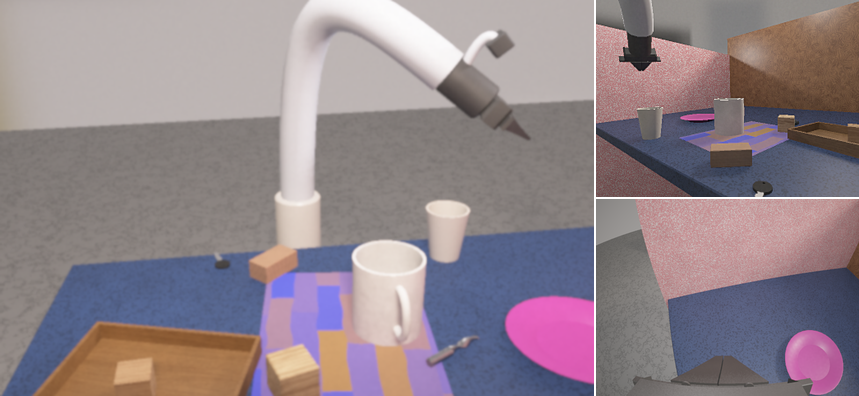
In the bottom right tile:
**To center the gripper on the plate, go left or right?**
Right.

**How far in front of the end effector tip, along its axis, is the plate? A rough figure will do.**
17 centimetres.

